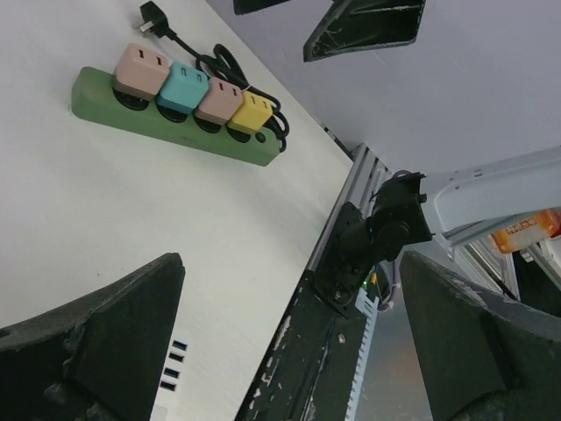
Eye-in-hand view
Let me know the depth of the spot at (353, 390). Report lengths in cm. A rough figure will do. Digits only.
44
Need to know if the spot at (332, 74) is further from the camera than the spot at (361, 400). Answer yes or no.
Yes.
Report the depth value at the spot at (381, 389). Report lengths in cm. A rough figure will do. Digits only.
47
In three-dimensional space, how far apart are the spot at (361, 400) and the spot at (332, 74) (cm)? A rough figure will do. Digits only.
56
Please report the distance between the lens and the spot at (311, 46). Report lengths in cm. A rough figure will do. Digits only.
23
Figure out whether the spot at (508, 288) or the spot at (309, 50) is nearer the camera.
spot at (309, 50)
